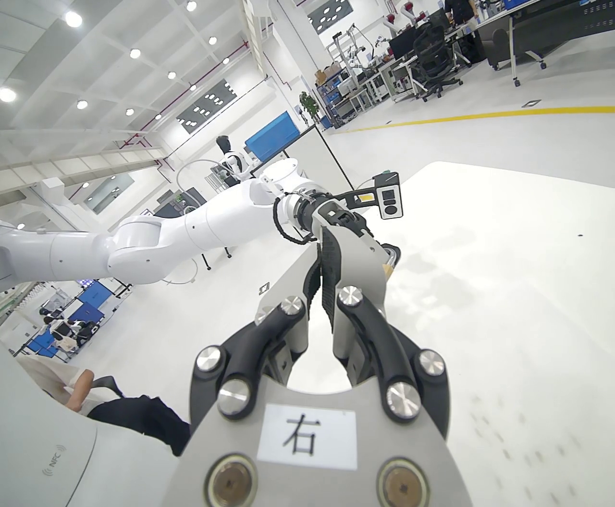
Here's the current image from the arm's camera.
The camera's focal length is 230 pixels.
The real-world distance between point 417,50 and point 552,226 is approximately 485 centimetres.
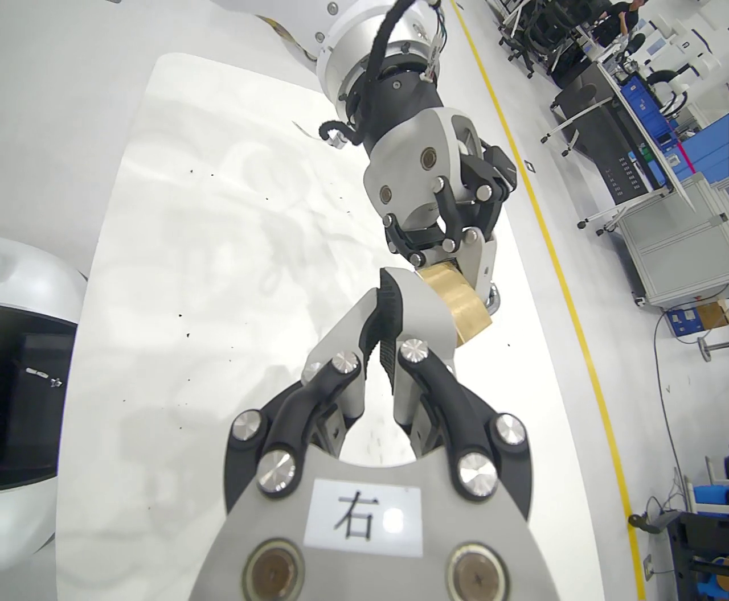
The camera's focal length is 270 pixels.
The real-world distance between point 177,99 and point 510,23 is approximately 517 centimetres.
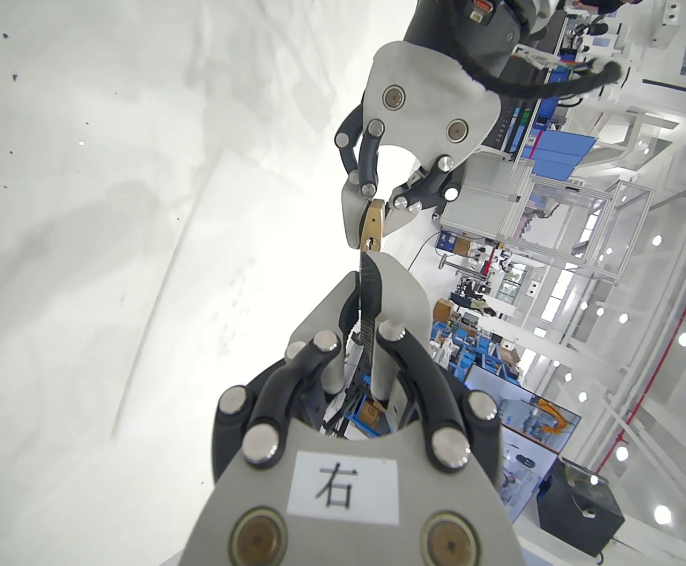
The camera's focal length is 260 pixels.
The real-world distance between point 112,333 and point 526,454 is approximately 256 centimetres.
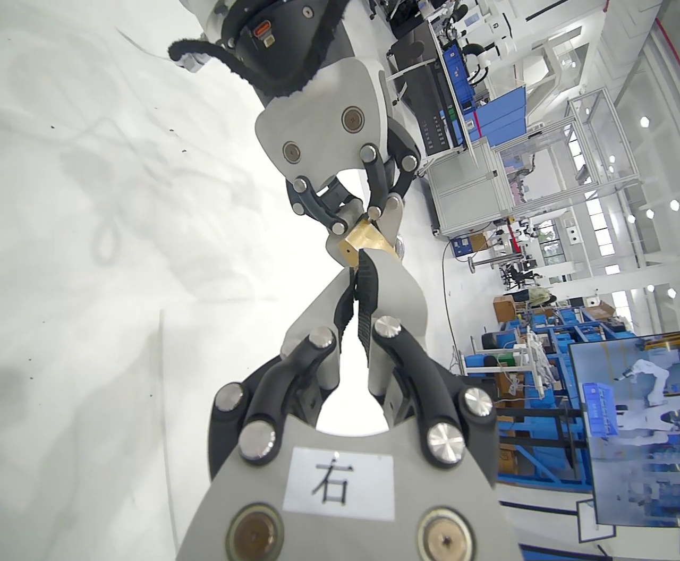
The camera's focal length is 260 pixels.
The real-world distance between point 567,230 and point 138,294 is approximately 732 centimetres.
